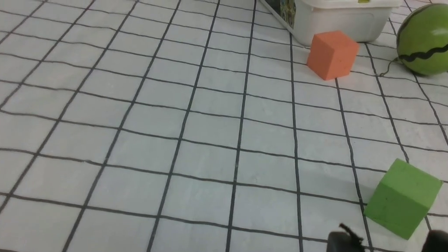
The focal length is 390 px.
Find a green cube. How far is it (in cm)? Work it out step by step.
Location: (405, 194)
Opposite edges: (385, 227), (420, 169)
Size in pixels = sqrt((420 - 385)^2 + (227 - 169)^2) = 68 px
Physical size: about 4.7 cm
Depth = focal length * physical size / size in pixels = 390 * 4.7 / 68 = 27.0 cm
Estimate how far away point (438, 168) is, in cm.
33.5
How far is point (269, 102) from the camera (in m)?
0.369
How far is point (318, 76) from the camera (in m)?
0.417
